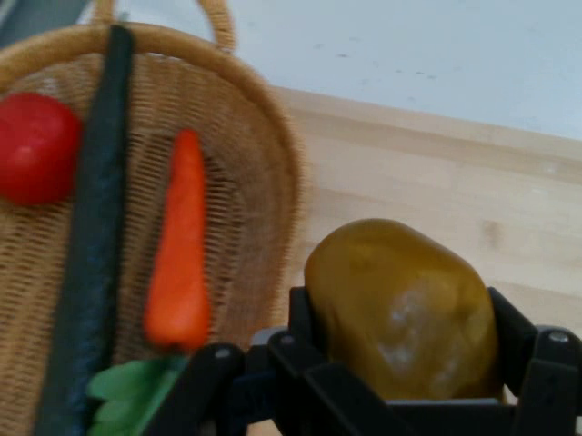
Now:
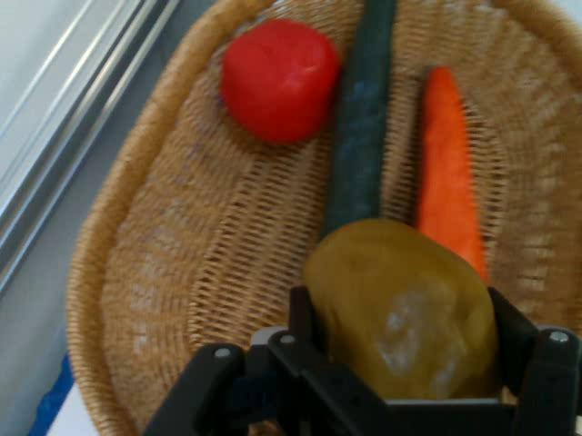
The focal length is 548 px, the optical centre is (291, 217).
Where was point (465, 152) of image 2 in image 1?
[203, 205]
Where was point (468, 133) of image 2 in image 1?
[214, 187]
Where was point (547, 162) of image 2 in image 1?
[272, 209]
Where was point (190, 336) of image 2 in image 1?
out of view
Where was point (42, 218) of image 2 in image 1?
out of view
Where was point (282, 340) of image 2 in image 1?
on the gripper
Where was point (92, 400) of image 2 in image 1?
out of view
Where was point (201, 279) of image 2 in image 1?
out of view
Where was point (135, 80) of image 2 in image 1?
out of view
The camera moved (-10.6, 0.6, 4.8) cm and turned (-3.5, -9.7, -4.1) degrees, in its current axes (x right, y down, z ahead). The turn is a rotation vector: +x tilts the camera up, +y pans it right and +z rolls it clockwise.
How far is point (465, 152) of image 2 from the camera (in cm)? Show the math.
Same point in image 1: (203, 205)
Lens distortion: small
Without the rotation = (203, 205) rotated by (3.5, 9.7, 4.1) degrees = (299, 169)
Disparity in x = 299 − 465 = -166 px
Pixels from centre = 299 − 291 = 8 px
Depth = (focal length × move right − pixels from centre × move ahead) / disparity = (548 × (-10.6) − 8 × 4.8) / (-166) = (-5808.8 − 38.4) / (-166) = -5847.2 / (-166) = 35.2 cm
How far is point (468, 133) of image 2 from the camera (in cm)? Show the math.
Same point in image 1: (214, 187)
Lens distortion: small
Without the rotation = (214, 187) rotated by (3.5, 9.7, 4.1) degrees = (311, 152)
Disparity in x = 311 − 468 = -157 px
Pixels from centre = 311 − 291 = 20 px
Depth = (focal length × move right − pixels from centre × move ahead) / disparity = (548 × (-10.6) − 20 × 4.8) / (-157) = (-5808.8 − 96) / (-157) = -5904.8 / (-157) = 37.6 cm
